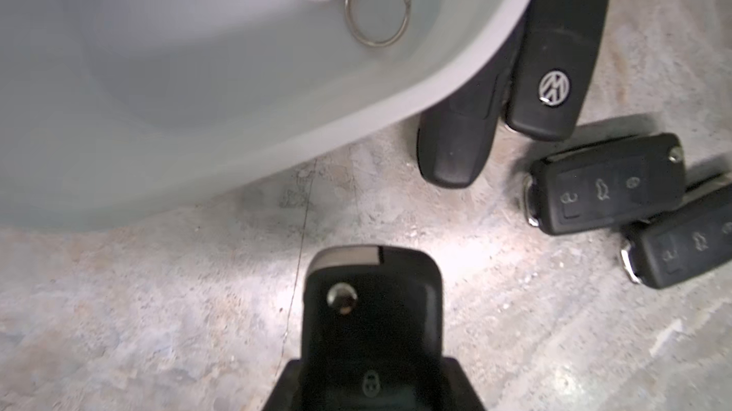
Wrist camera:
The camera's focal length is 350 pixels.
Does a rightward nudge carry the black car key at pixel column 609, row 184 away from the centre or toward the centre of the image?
away from the centre
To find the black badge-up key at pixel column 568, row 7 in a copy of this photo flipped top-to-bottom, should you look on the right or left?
right
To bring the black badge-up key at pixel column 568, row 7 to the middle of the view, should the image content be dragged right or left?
left
